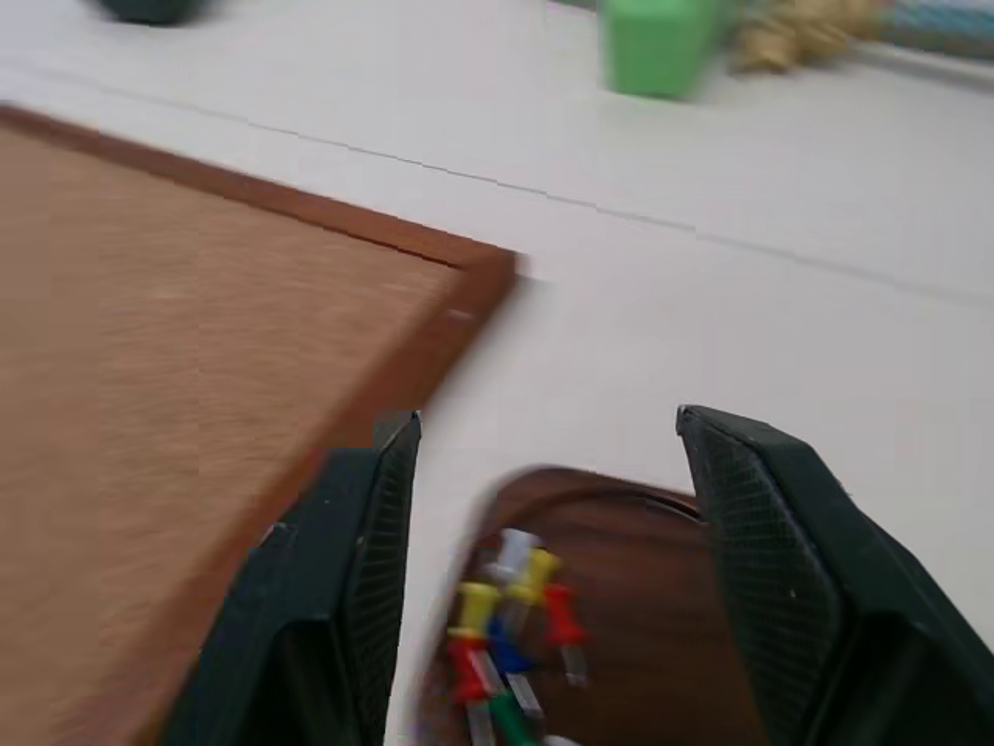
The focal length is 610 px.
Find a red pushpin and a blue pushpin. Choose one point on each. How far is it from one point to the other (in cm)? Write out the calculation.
Red pushpin: at (567, 636), depth ~ 14.9 cm
Blue pushpin: at (513, 664), depth ~ 14.6 cm
Difference in the image plane ~ 1.4 cm
Depth difference = 14.9 - 14.6 = 0.3 cm
Distance = sqrt(difference in the image plane**2 + depth difference**2) = sqrt(1.4**2 + 0.3**2) = 1.4 cm
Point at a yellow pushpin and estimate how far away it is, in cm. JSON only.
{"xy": [482, 597], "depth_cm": 15.5}
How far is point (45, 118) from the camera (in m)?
0.343
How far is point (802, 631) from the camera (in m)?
0.066
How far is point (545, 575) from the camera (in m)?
0.159
